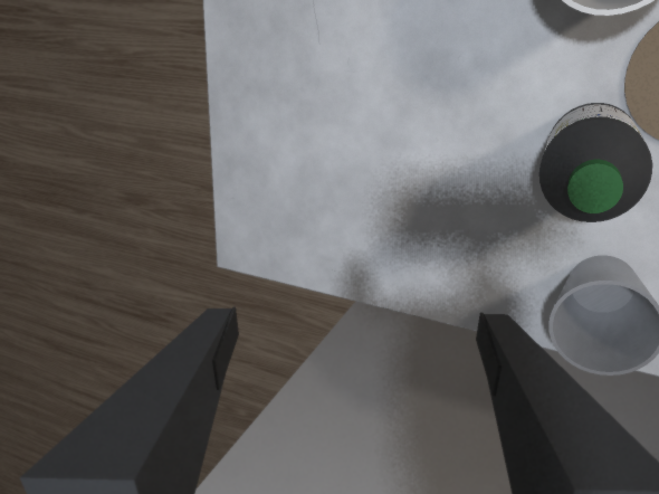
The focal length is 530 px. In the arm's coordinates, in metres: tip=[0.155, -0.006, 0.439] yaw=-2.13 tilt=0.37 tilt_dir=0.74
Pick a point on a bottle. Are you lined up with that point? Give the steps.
Bottle: pixel (594, 163)
Spot straight below the gripper: (513, 122)
Error right in the image ≈ 0.061 m
Error up in the image ≈ 0.000 m
Image right, in the arm's axes = (cos(yaw), sin(yaw)) = (cos(-2.13), sin(-2.13)) = (-0.531, -0.848)
Image up, in the arm's axes = (-sin(yaw), cos(yaw)) = (0.848, -0.531)
Move = error right × image right + error up × image up = 0.061 × (-0.531, -0.848) + 0.000 × (0.848, -0.531) = (-0.032, -0.052) m
Target = tip + move = (0.155, -0.006) + (-0.032, -0.052) = (0.123, -0.058) m
Distance to move = √((-0.032)² + (-0.052)²) = 0.061 m
Lined up (within 0.02 m)? 0.061 ≥ 0.02, so no
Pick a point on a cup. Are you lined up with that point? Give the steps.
Cup: pixel (607, 319)
Spot straight below the gripper: (513, 122)
Error right in the image ≈ 0.104 m
Error up in the image ≈ -0.160 m
Image right, in the arm's axes = (cos(yaw), sin(yaw)) = (cos(-2.13), sin(-2.13)) = (-0.531, -0.848)
Image up, in the arm's axes = (-sin(yaw), cos(yaw)) = (0.848, -0.531)
Move = error right × image right + error up × image up = 0.104 × (-0.531, -0.848) + (-0.160) × (0.848, -0.531) = (-0.191, -0.003) m
Target = tip + move = (0.155, -0.006) + (-0.191, -0.003) = (-0.036, -0.009) m
Distance to move = √((-0.191)² + (-0.003)²) = 0.191 m
Lined up (within 0.02 m)? 0.191 ≥ 0.02, so no
